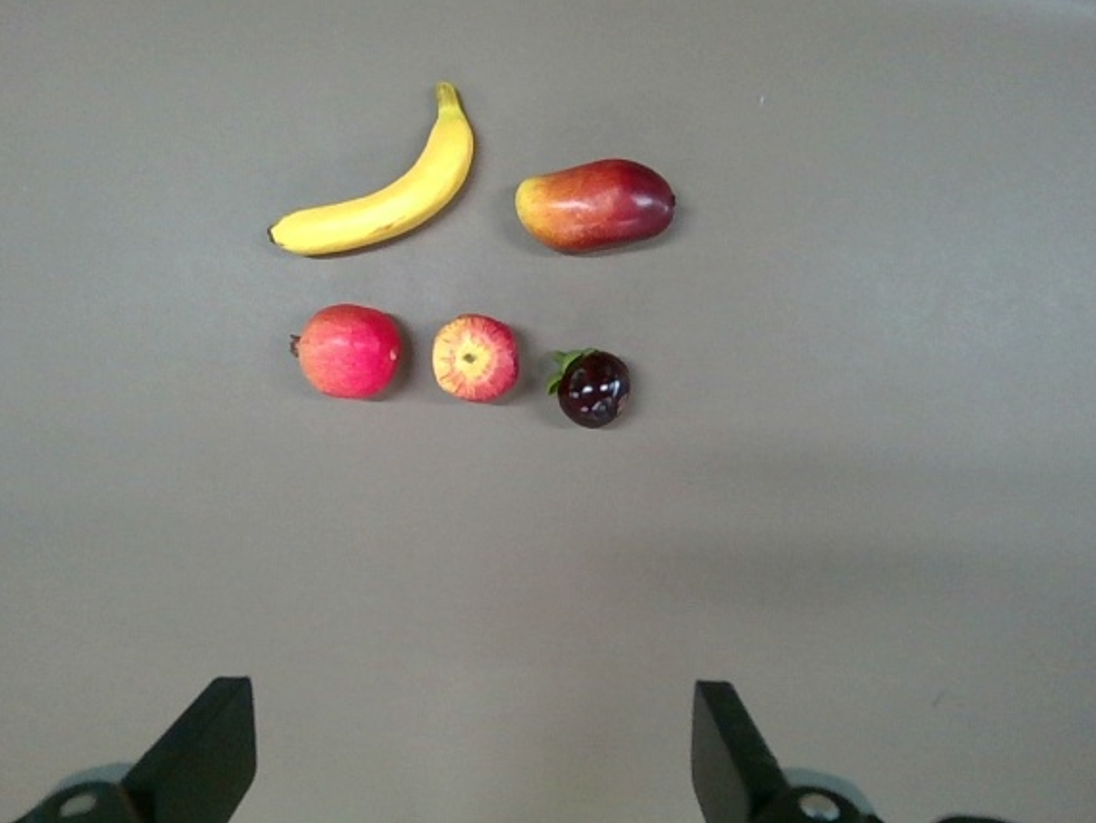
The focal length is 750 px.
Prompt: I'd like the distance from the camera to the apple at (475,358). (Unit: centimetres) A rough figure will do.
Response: 57 cm.

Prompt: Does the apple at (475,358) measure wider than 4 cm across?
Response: Yes

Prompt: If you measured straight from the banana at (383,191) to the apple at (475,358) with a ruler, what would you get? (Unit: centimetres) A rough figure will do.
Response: I'd say 16 cm.

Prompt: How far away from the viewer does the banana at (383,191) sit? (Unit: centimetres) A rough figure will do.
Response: Looks like 59 cm.

